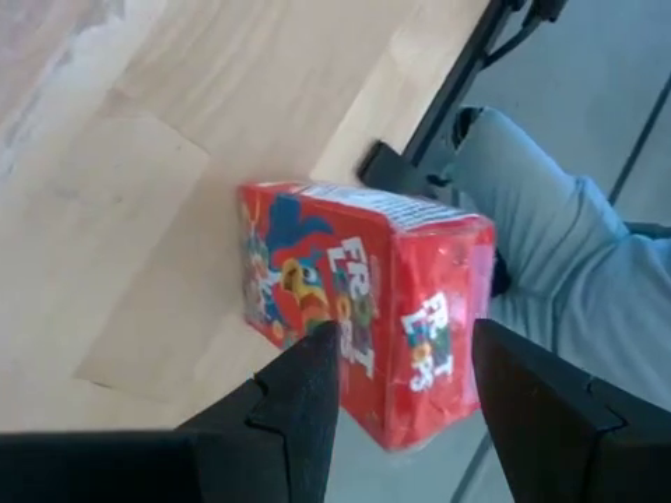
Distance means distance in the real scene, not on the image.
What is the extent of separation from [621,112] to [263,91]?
2.149 metres

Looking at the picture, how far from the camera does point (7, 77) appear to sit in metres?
0.171

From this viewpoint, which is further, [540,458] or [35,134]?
[35,134]

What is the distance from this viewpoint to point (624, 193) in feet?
6.420

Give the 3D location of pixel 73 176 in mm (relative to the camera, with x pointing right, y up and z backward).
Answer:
(-105, 30, -188)

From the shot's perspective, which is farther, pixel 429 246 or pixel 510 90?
pixel 510 90

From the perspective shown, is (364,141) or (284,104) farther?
(364,141)

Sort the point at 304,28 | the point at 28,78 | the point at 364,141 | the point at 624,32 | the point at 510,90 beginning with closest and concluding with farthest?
the point at 28,78 < the point at 304,28 < the point at 364,141 < the point at 510,90 < the point at 624,32

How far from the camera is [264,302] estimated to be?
213 mm

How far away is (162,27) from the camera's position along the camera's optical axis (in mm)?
194

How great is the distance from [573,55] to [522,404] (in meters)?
1.913

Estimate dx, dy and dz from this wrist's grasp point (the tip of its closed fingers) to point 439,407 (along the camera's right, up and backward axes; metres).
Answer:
(0.019, -0.033, -0.044)

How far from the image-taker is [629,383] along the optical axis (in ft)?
1.448

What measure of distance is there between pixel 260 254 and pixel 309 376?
14.2cm

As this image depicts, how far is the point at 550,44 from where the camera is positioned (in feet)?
5.035

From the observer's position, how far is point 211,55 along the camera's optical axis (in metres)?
0.206

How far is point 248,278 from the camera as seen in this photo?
0.229 metres

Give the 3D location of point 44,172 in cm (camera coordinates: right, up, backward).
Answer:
(-11.4, 3.1, -18.3)

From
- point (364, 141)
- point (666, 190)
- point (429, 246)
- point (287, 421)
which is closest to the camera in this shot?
point (287, 421)

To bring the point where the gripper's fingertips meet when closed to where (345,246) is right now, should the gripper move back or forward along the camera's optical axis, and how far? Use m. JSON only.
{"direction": "forward", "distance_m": 0.049}

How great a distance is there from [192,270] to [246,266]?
1.02 inches

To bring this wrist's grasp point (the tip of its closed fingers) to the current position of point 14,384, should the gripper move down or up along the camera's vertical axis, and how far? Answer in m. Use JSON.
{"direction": "down", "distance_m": 0.035}

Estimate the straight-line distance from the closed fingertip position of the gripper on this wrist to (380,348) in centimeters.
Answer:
3.9

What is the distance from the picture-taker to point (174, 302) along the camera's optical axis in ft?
0.727

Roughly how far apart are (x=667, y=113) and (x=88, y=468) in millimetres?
2599

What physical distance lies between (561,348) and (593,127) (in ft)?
5.322

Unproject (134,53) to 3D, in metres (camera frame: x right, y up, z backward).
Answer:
(-0.082, 0.081, -0.190)
